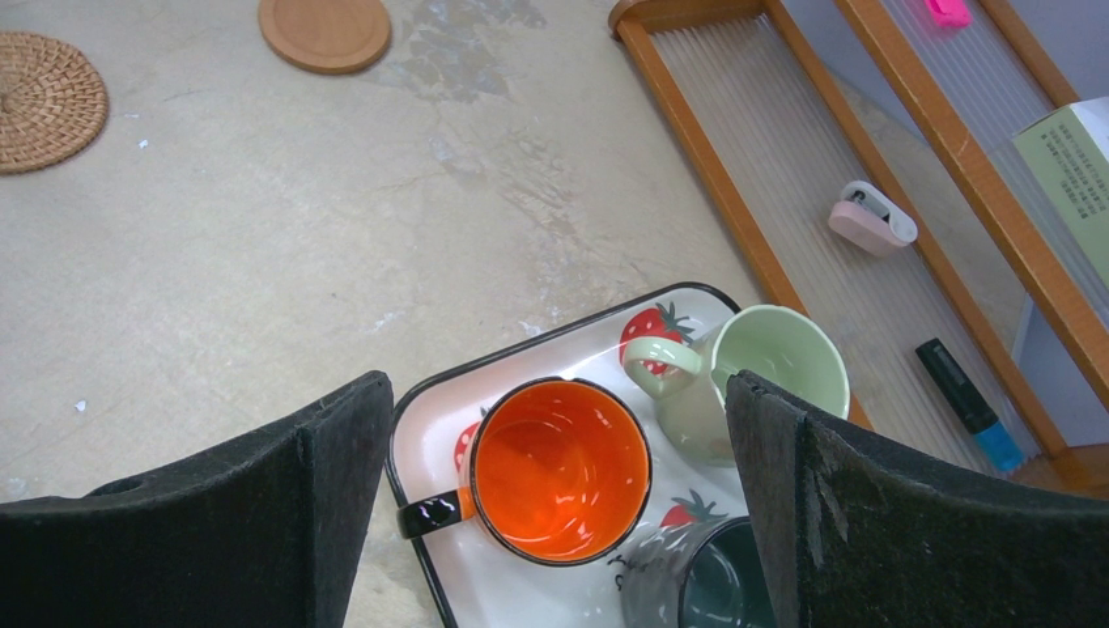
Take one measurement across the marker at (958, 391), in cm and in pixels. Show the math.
True size: about 10.7 cm
Opposite edges: (924, 344), (1015, 467)
Size in pixels = sqrt((1015 - 924)^2 + (467 - 344)^2) = 153 px
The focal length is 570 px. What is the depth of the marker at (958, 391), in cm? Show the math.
Depth = focal length * true size / size in pixels = 570 * 10.7 / 153 = 39.9 cm
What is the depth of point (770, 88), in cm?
51.7
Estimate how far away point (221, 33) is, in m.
0.391
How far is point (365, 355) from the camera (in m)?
0.346
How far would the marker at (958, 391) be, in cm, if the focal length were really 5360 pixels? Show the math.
Depth = focal length * true size / size in pixels = 5360 * 10.7 / 153 = 374.8 cm
